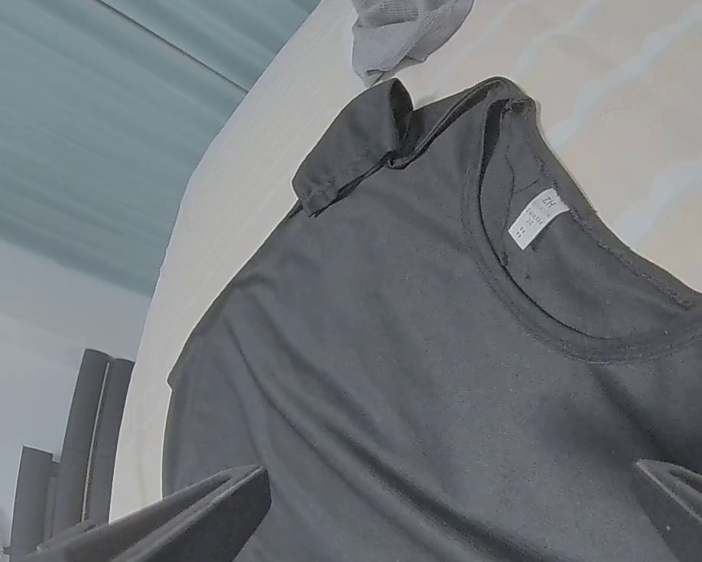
(1) Give me the range from the camera to the point at (694,162). (in cm)
Solution: 12.3cm
(2) Give me the range from the camera to the point at (114,171). (in cm)
Solution: 184.7cm
(3) Give me the range from the camera to the point at (620,216). (in cm)
Solution: 14.6cm
(4) Give me the range from the camera to the point at (351,311). (in cm)
Solution: 27.9cm
(5) Give me the range from the camera to the point at (334,407). (in cm)
Solution: 25.8cm
(6) Give me the range from the camera to the point at (385,469). (in cm)
Solution: 20.5cm
(7) Camera distance of the point at (397,453) (cm)?
Solution: 20.2cm
